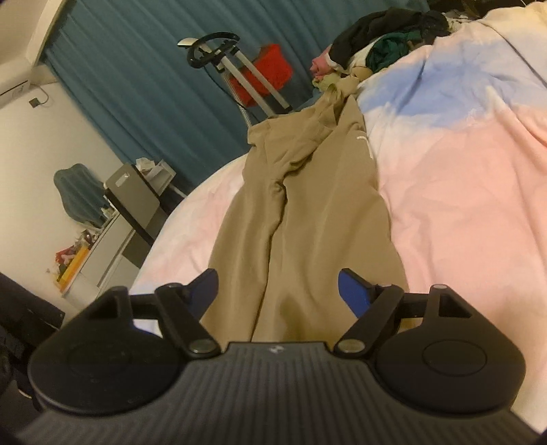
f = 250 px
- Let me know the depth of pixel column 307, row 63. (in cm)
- 136.5 centimeters
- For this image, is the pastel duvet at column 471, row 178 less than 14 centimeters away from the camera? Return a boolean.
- False
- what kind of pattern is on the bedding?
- blotchy pastel tie-dye
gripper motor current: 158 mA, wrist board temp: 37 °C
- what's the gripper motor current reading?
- The gripper motor current is 158 mA.
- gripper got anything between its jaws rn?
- No, the jaws are open and not holding anything.
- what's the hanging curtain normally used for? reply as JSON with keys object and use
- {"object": "curtain", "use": "covering a window to block light and give privacy"}
